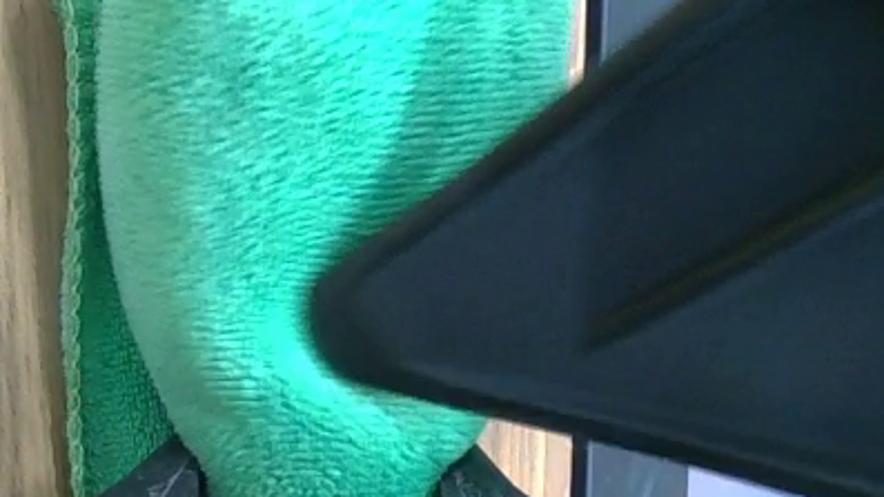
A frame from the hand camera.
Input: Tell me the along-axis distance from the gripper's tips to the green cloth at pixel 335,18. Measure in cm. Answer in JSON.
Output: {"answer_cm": 1.0}
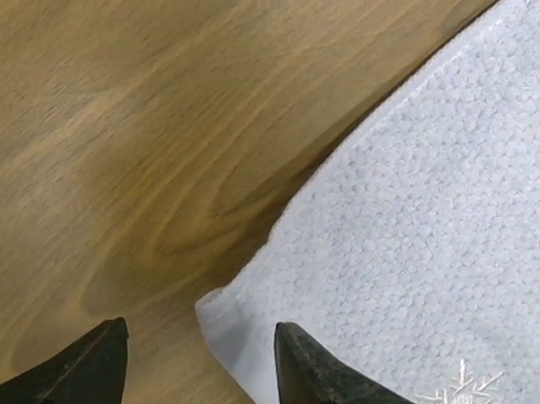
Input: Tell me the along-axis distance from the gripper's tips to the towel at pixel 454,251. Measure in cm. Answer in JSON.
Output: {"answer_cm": 4.4}
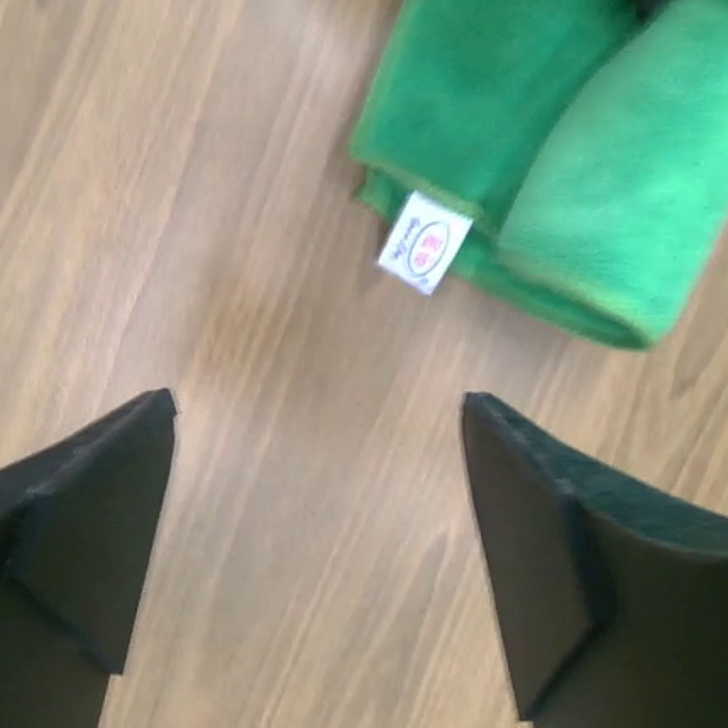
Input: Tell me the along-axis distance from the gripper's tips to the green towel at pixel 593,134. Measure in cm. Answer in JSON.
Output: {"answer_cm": 9.9}
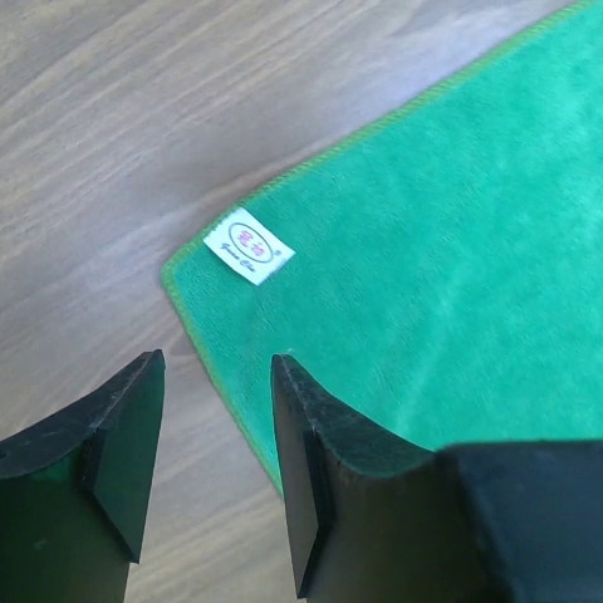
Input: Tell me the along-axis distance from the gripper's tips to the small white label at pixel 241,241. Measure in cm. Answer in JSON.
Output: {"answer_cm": 9.0}
